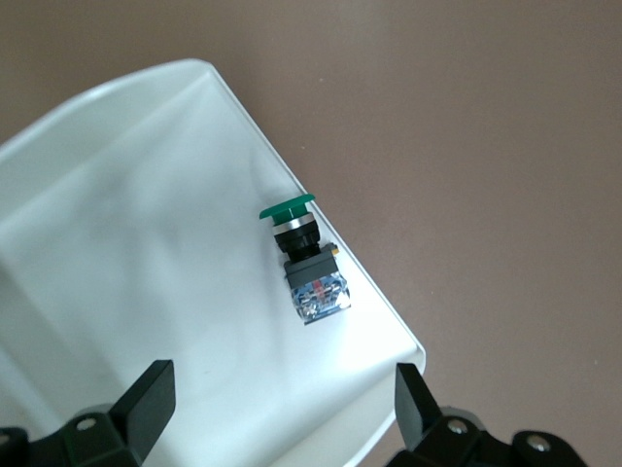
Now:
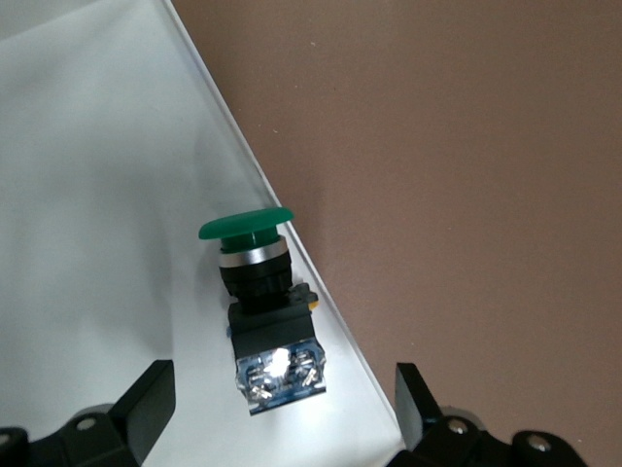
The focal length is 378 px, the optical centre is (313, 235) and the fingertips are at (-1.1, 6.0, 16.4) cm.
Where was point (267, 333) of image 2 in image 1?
[308, 272]
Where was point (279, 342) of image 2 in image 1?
[316, 276]
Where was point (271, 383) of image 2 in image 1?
[315, 303]
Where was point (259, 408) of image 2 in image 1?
[309, 320]
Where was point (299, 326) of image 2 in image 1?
[328, 265]
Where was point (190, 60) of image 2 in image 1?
[240, 115]
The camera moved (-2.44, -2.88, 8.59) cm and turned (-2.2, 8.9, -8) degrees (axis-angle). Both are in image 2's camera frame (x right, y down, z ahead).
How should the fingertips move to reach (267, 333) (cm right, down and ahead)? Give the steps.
Match in image 1: (308, 272)
Lens distortion: small
Corrected for the turn = (308, 272) rotated by (2.2, -8.9, 8) degrees = (245, 253)
Parallax in y = 253 - 333 = -80 px
Pixels from centre = 253 - 235 = 18 px
Depth = (focal length × move down - pixels from centre × move ahead) / parallax = (378 × (-2.88) - 18 × 8.59) / (-80) = (-1088.64 - 154.62) / (-80) = -1243.26 / (-80) = 15.5 cm
Right of the camera = (x - centre x) × depth / focal length = (267 - 313) × 15.5 / 378 = -1.9 cm
Down from the camera = (y - centre y) × depth / focal length = (333 - 235) × 15.5 / 378 = 4.0 cm
Offset = (right, down, depth) - fingertips = (-1.9, 4.0, 15.5) - (-1.1, 6.0, 16.4) = (-0.8, -2.0, -0.9) cm
Between the fingers? no
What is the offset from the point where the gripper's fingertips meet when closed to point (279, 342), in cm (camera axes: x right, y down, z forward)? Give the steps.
Match in image 1: (316, 276)
Lens distortion: small
Corrected for the turn = (316, 276) rotated by (2.2, -8.9, 8) degrees = (252, 258)
Parallax in y = 258 - 342 = -84 px
Pixels from centre = 258 - 235 = 23 px
Depth = (focal length × move down - pixels from centre × move ahead) / parallax = (378 × (-2.88) - 23 × 8.59) / (-84) = (-1088.64 - 197.57) / (-84) = -1286.21 / (-84) = 15.3 cm
Right of the camera = (x - centre x) × depth / focal length = (279 - 313) × 15.3 / 378 = -1.4 cm
Down from the camera = (y - centre y) × depth / focal length = (342 - 235) × 15.3 / 378 = 4.3 cm
Offset = (right, down, depth) - fingertips = (-1.4, 4.3, 15.3) - (-1.1, 6.0, 16.4) = (-0.3, -1.7, -1.1) cm
Between the fingers? maybe
